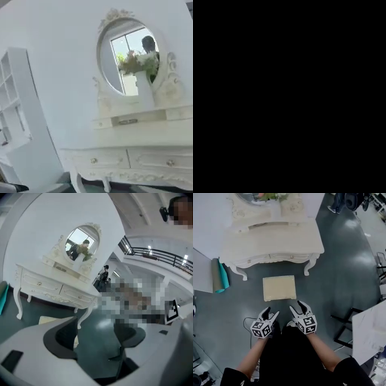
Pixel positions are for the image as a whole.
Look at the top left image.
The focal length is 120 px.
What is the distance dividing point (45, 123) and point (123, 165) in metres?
1.247

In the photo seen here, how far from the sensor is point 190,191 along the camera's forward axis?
66.2 centimetres

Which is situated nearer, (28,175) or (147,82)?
(147,82)

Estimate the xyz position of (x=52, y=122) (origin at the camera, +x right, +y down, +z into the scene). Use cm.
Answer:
(-53.4, 29.8, 141.8)

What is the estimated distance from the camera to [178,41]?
69.1cm

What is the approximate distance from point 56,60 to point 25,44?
676mm

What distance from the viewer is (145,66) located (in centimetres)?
70.8

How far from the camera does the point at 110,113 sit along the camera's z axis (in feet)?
3.183

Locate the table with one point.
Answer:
[151,140]

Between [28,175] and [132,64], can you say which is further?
[28,175]

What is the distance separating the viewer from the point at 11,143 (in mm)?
1425

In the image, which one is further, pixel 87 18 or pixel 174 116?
pixel 87 18

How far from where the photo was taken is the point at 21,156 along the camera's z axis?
1.116m

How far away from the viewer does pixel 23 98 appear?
133.3 cm

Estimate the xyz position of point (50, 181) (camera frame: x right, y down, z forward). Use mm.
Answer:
(-622, 1063, 1273)

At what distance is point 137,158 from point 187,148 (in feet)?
0.763

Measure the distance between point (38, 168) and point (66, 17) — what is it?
164.7 cm

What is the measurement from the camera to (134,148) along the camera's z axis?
501mm
